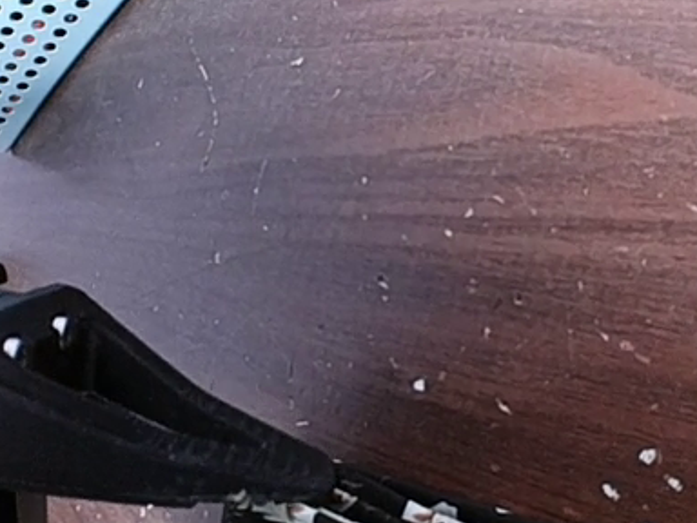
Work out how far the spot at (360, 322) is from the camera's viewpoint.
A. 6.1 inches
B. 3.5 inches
A
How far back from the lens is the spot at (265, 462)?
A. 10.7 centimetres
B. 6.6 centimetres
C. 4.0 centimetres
A
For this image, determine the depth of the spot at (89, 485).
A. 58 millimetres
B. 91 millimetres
B
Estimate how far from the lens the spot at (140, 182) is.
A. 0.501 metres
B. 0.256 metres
B
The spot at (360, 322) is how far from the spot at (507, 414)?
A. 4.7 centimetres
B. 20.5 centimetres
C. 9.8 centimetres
A
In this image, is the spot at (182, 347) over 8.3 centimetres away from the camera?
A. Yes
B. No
A
